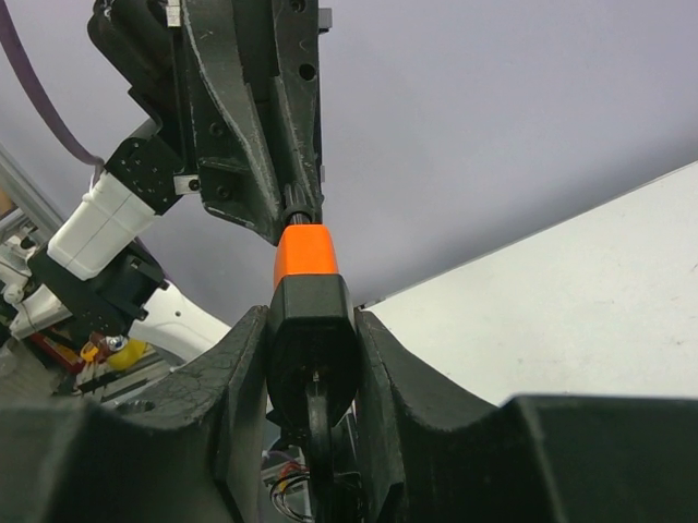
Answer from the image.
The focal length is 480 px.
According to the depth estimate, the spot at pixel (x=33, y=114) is 60.4 centimetres from the camera.
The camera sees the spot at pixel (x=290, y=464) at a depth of 65.7 centimetres.
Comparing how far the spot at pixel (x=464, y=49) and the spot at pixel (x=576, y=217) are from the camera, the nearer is the spot at pixel (x=464, y=49).
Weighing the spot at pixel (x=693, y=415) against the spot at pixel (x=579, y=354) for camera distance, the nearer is the spot at pixel (x=693, y=415).
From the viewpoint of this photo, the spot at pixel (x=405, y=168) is 76.6 centimetres away.
